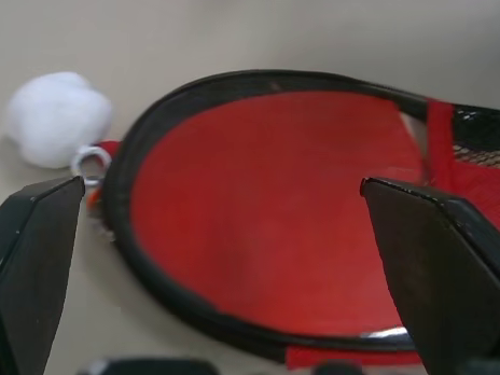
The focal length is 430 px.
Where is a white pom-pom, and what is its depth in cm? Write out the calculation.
Position in the image: (58, 114)
Edges: (18, 146), (92, 89)
Apparent size = √((92 − 18)² + (146 − 89)²) = 93 px
True size ≈ 5.5 cm
Distance = focal length × true size / apparent size = 430 × 5.5 / 93 = 25.4 cm
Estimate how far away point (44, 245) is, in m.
0.076
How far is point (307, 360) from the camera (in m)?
0.150
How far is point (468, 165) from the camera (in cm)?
20.1
